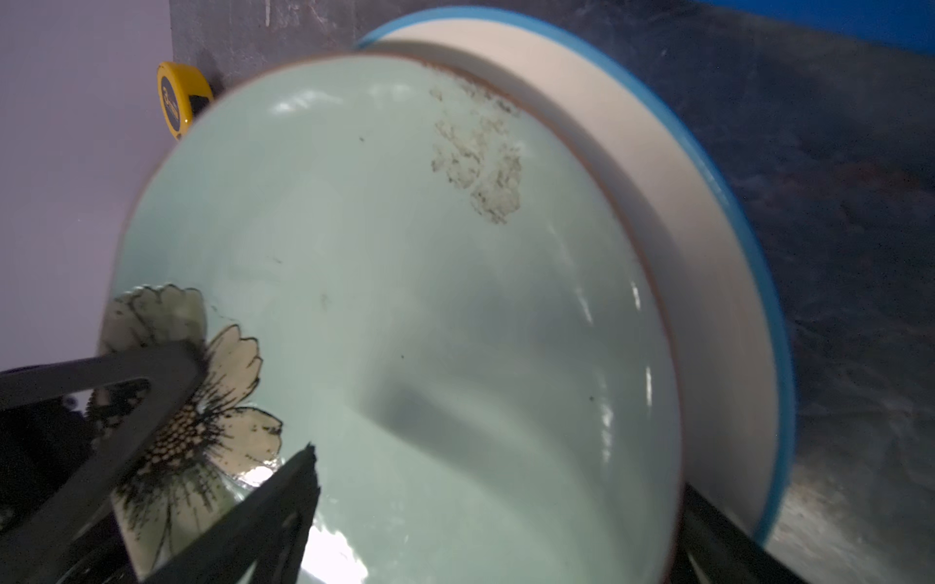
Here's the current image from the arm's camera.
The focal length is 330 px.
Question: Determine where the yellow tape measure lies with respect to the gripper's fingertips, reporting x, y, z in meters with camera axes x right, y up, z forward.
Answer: (-0.206, 0.176, 0.143)

